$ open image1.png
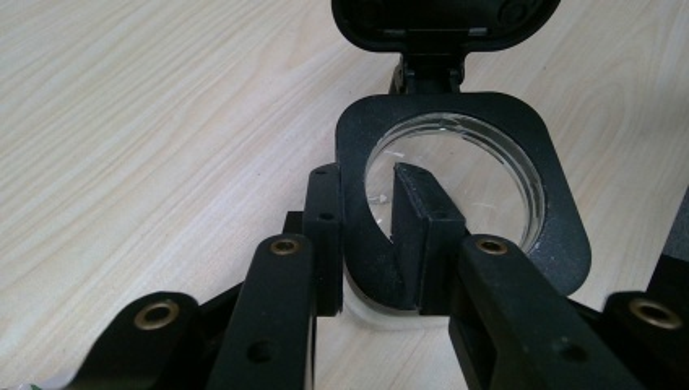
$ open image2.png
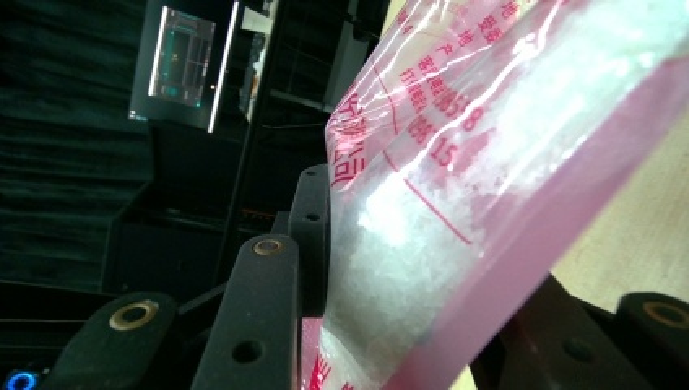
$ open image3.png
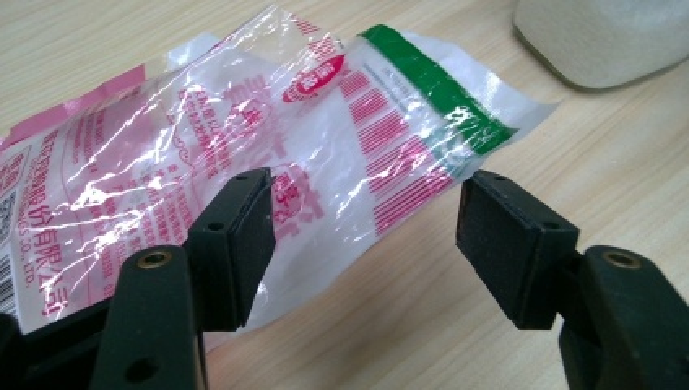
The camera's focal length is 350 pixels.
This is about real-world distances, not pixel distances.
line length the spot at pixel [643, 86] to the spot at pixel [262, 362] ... 22 centimetres.
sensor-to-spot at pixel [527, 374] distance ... 12 centimetres.
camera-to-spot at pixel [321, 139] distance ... 13 centimetres.
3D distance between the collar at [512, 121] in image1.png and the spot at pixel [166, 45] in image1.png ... 23 centimetres.
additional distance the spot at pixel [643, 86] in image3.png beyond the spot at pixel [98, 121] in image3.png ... 3 centimetres.
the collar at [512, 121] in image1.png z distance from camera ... 11 centimetres.
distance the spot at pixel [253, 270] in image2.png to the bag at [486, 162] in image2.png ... 5 centimetres.
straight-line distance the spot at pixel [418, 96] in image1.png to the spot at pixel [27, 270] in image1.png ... 21 centimetres.
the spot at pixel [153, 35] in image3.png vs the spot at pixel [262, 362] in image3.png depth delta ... 10 centimetres.
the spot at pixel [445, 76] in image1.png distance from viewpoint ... 13 centimetres.
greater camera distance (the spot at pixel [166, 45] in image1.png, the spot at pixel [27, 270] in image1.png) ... The spot at pixel [166, 45] in image1.png.
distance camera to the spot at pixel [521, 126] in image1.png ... 11 centimetres.
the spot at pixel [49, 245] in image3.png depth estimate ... 12 centimetres.
